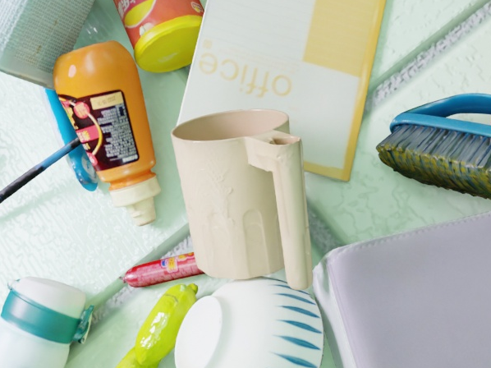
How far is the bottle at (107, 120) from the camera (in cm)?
60.8
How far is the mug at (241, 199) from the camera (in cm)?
52.9
